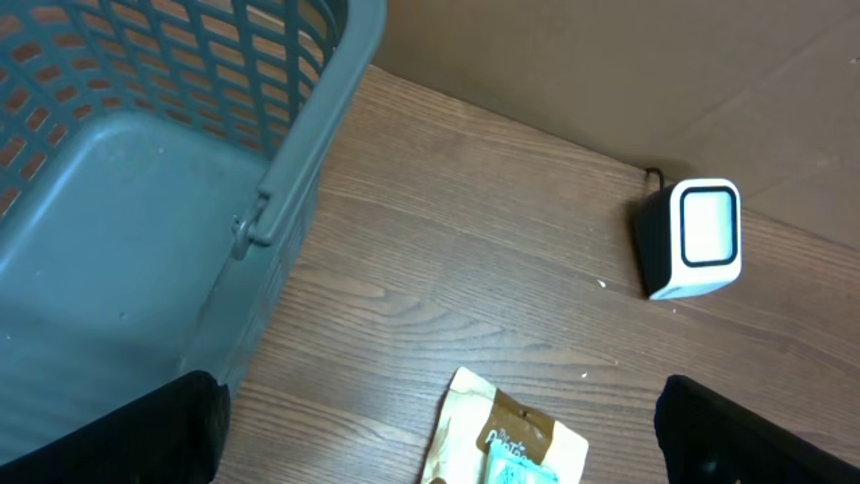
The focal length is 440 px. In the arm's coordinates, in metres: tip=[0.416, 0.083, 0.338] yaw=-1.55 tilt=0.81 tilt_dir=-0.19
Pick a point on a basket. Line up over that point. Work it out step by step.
Basket: at (175, 100)
Where the gripper would land: (352, 393)
Offset right in the picture ≈ -0.177 m
Offset up in the picture ≈ 0.246 m
Picture right, in the arm's axes = (cos(yaw), sin(yaw)) = (cos(-1.55), sin(-1.55)) = (0.021, -1.000)
Picture up, in the arm's axes = (-sin(yaw), cos(yaw)) = (1.000, 0.021)
Move = offset right × picture right + offset up × picture up = -0.177 × (0.021, -1.000) + 0.246 × (1.000, 0.021) = (0.242, 0.182) m
New position = tip + move = (0.416, 0.083) + (0.242, 0.182) = (0.658, 0.265) m
Length of the move = √(0.242² + 0.182²) = 0.303 m
Lined up already (within 0.02 m)? 0.303 ≥ 0.02, so no
